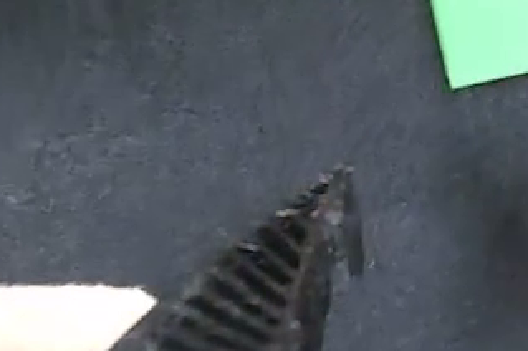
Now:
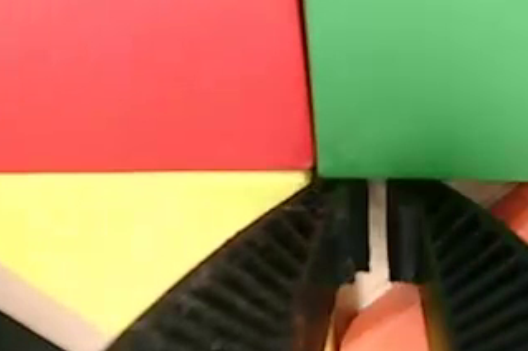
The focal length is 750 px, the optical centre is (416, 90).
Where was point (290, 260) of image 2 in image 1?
on the gripper
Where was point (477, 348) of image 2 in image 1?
on the gripper
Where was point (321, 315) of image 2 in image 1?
on the gripper
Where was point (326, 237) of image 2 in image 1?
on the gripper
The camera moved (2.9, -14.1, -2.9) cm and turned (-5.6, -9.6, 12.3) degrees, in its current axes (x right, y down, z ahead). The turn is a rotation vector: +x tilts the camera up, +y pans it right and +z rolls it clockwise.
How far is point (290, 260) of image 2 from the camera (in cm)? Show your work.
In image 1: it moves with the camera, so can't triangulate
Depth ≈ 10.5 cm
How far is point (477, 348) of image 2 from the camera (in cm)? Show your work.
In image 1: it moves with the camera, so can't triangulate
Depth ≈ 9.2 cm
